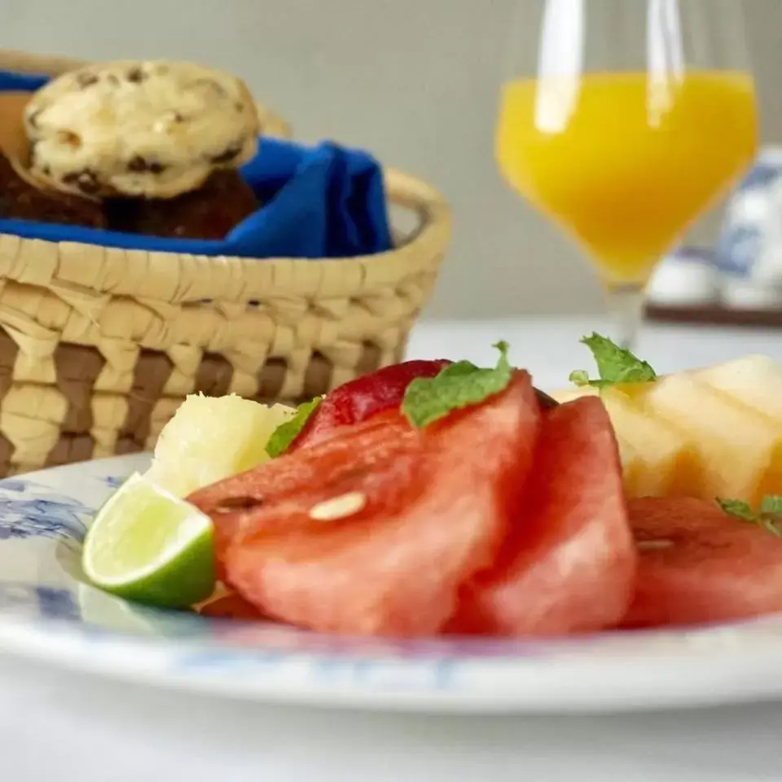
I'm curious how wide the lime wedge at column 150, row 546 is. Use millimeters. 33 mm
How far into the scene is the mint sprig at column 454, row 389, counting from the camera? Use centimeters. 50.1 cm
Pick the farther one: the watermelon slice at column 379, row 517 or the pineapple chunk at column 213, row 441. The pineapple chunk
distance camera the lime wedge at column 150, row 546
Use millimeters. 501 mm
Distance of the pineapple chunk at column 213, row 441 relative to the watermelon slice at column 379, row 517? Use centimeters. 11.1 cm
